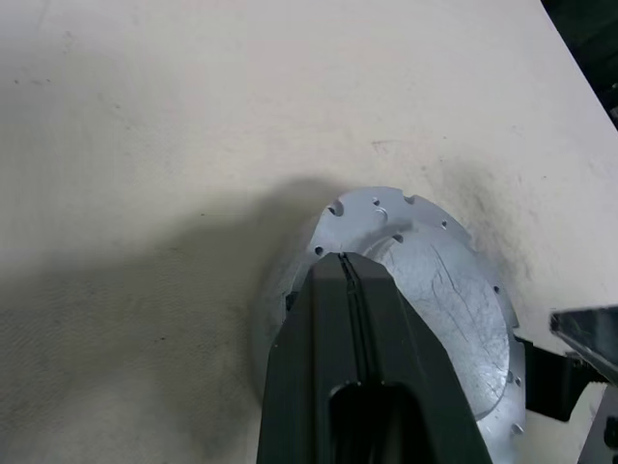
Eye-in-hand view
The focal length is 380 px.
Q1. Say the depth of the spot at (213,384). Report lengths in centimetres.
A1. 10.6

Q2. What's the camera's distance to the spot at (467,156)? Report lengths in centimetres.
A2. 22.4

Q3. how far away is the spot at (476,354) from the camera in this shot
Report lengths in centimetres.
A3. 11.1

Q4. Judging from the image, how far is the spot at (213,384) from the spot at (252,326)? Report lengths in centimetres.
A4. 2.0

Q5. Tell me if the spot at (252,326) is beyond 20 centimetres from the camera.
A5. Nope.

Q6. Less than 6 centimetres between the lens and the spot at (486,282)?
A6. Nope.

